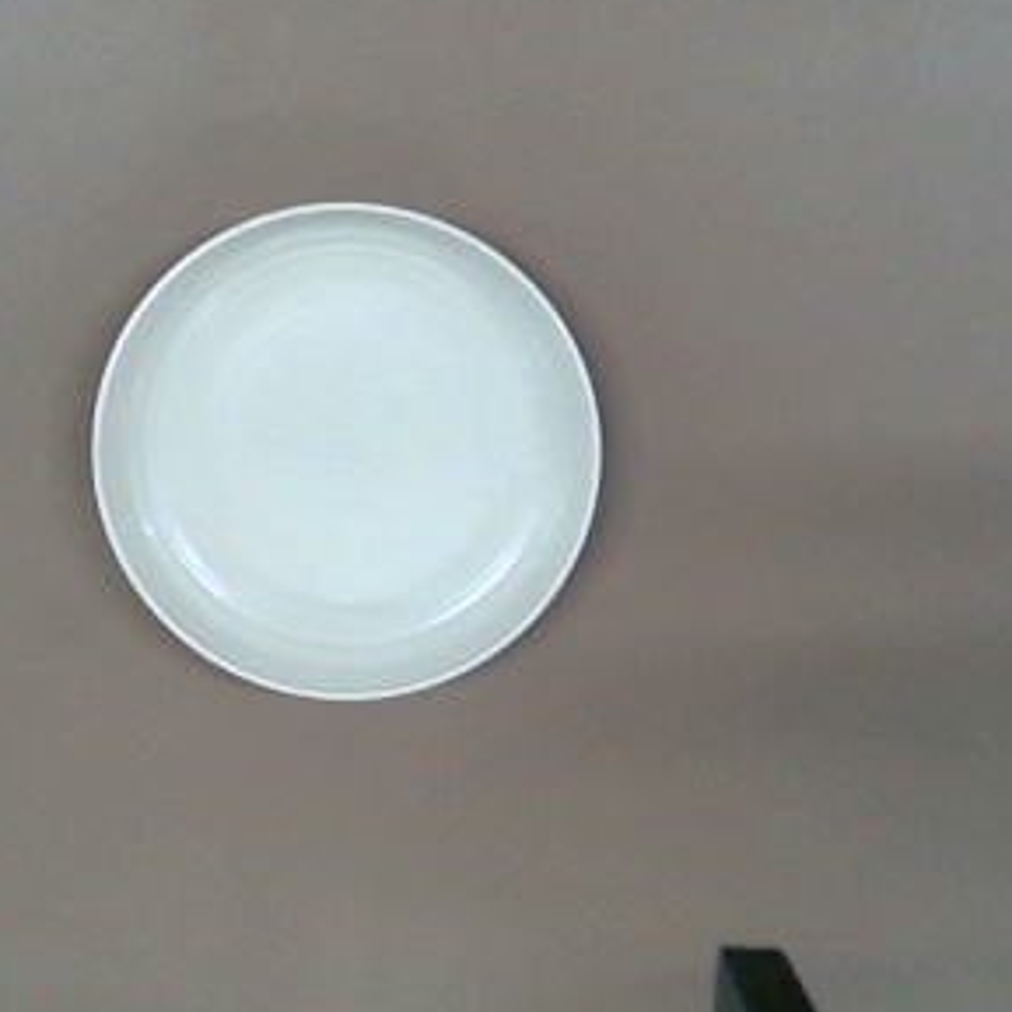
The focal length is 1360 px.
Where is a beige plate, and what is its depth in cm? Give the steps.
Pixel: (348, 449)
Endpoints: (92, 451), (604, 451)
Apparent size = 604 - 92 = 512 px
True size ≈ 20.0 cm
Depth = focal length * true size / apparent size = 1360 * 20.0 / 512 = 53.1 cm
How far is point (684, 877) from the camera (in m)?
0.594
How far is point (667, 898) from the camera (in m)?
0.596
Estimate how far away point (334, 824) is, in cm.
58.9
